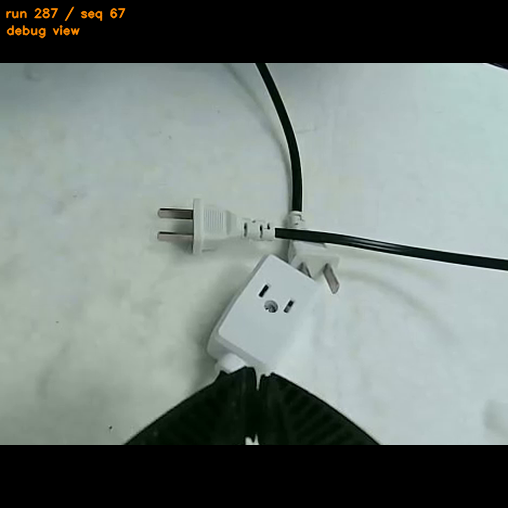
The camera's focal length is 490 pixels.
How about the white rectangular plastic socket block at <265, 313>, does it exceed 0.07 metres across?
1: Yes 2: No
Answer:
2
